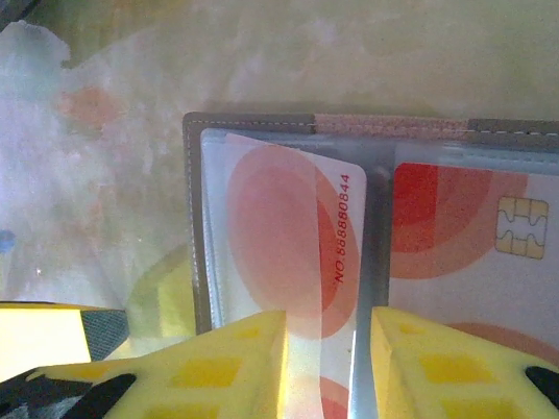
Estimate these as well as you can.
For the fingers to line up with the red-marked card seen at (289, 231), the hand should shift 1.1 centimetres to the left.
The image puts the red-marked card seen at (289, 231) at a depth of 11.4 centimetres.
